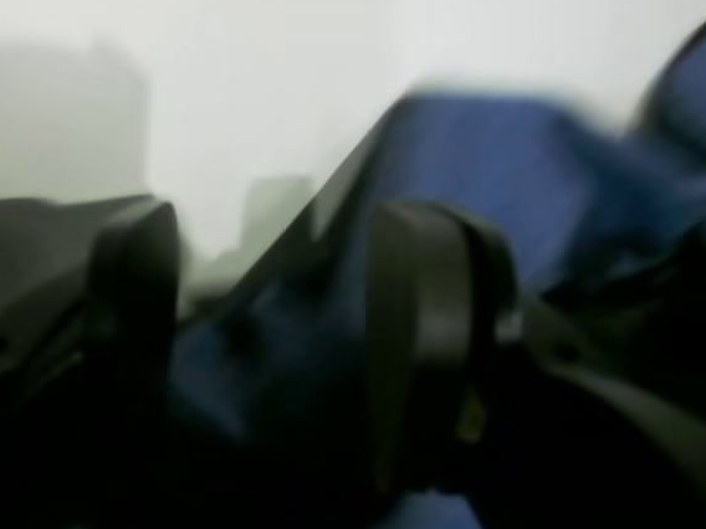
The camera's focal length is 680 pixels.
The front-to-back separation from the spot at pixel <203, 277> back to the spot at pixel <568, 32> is 2.9 inches.
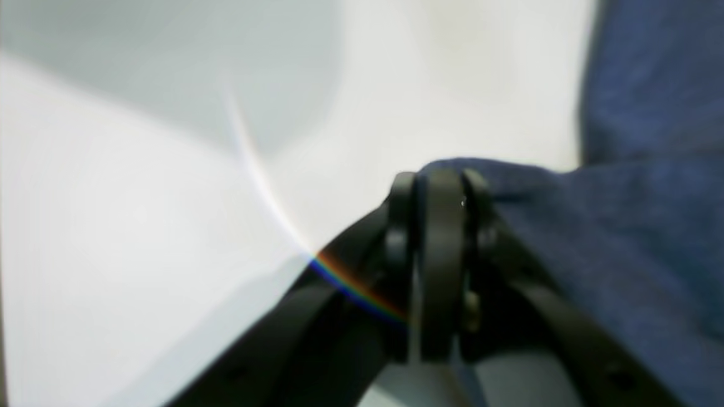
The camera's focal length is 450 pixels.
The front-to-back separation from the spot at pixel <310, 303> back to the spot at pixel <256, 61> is 5.7 inches.
